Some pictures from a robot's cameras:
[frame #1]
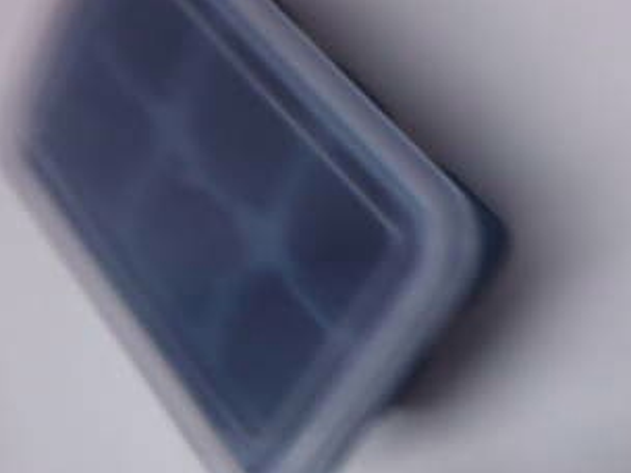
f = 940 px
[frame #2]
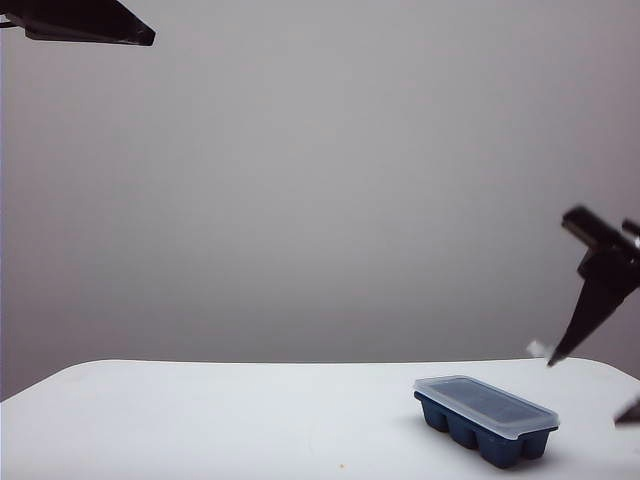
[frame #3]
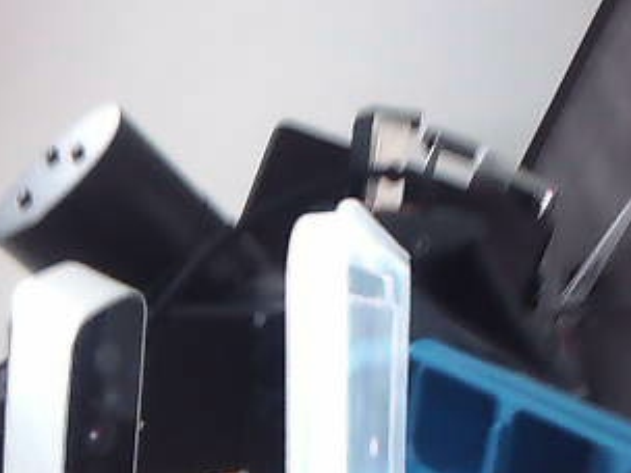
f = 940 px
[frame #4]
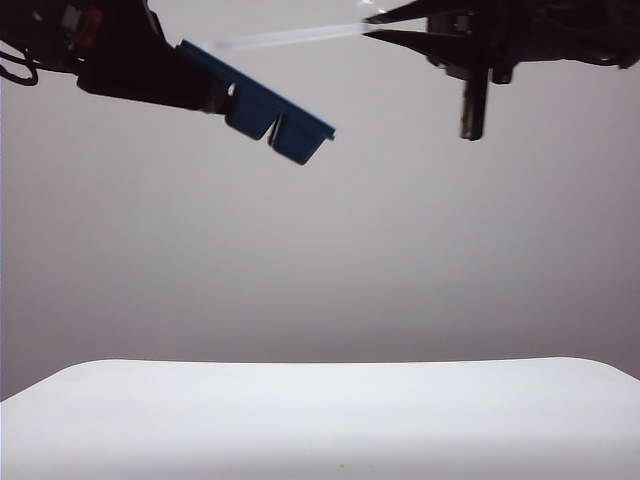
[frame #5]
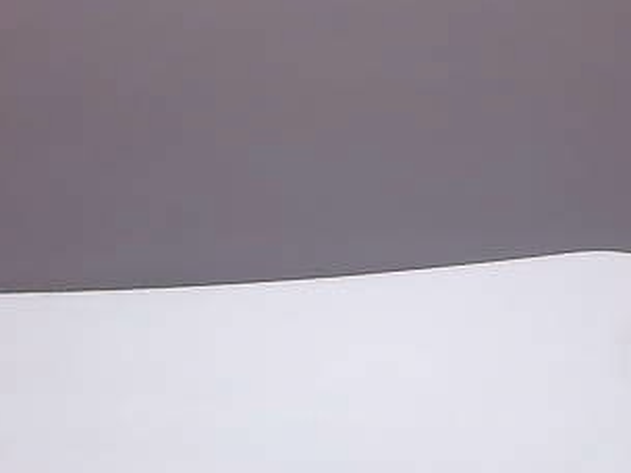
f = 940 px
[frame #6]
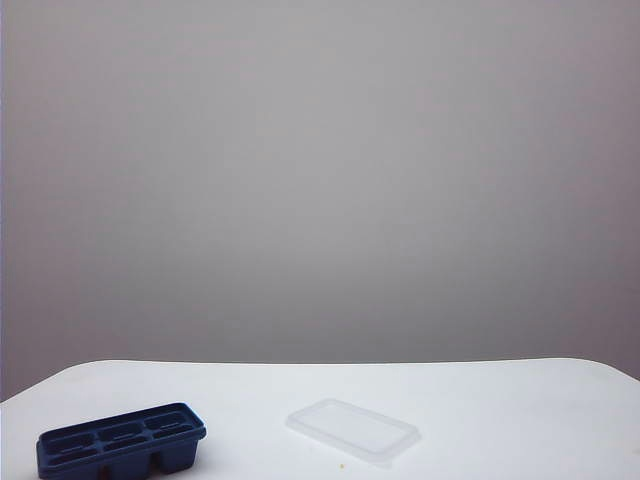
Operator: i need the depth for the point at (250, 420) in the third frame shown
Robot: Close to 11.2 in.
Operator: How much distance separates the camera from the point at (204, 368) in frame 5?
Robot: The point at (204, 368) in frame 5 sits about 17.2 in away.
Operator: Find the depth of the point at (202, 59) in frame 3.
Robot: I'd estimate 122.6 in.
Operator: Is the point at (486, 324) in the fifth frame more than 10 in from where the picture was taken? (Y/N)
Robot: Y
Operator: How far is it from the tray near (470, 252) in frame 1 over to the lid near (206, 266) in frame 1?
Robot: Looks like 2.2 in.
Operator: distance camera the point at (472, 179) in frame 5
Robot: I'd estimate 32.1 in.
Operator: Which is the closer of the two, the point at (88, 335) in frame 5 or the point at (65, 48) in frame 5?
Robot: The point at (88, 335) in frame 5, it seems.
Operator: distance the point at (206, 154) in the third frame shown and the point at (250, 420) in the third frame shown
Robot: About 117.6 in, straight-line.
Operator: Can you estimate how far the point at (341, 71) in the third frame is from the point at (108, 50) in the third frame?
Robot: About 28.8 in apart.
